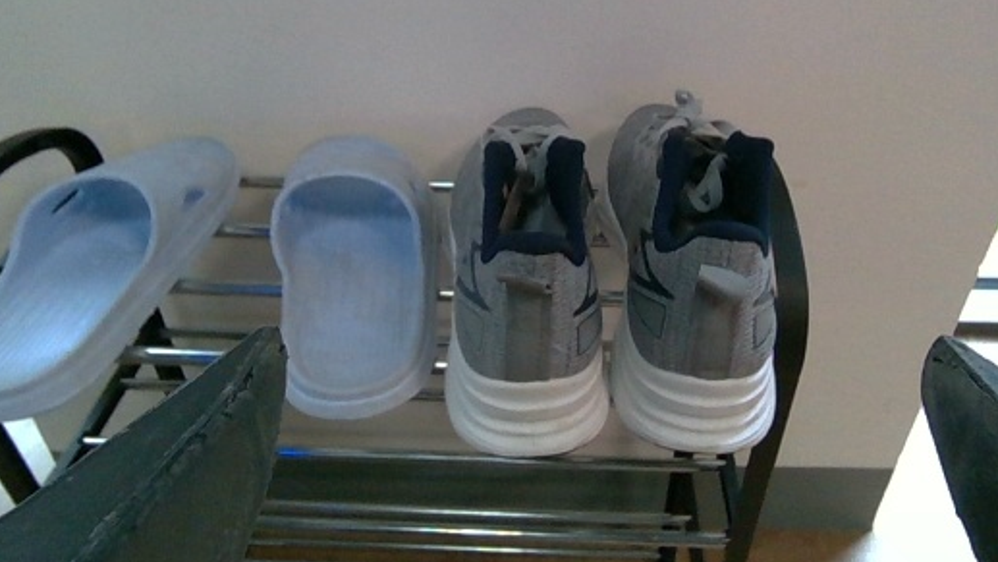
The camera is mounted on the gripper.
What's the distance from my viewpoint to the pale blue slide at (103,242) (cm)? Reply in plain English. 45.5 centimeters.
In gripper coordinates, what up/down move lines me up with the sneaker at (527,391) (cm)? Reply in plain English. For the arm to point straight at the sneaker at (527,391), its up/down shift in the gripper's own frame is 20.5 centimeters down.
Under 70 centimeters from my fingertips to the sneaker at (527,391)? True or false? true
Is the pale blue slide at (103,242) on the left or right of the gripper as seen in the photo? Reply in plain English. left
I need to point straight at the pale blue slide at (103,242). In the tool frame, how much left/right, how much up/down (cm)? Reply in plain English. Move the gripper 27.1 centimeters to the left and 18.9 centimeters down.
